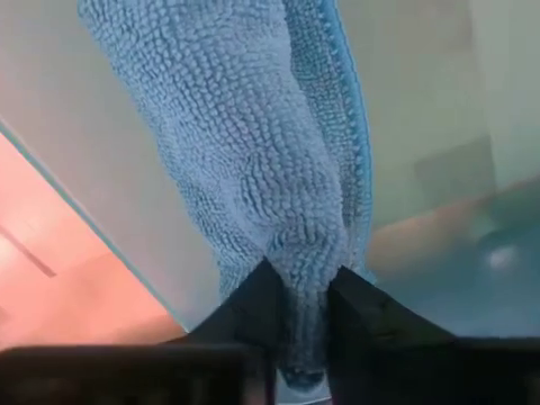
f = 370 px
Prompt: Please state the horizontal and vertical adjustment that aligns the gripper's axis with the blue towel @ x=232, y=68. Use cm. A rough figure will do.
Response: Left: 2 cm, then up: 6 cm.

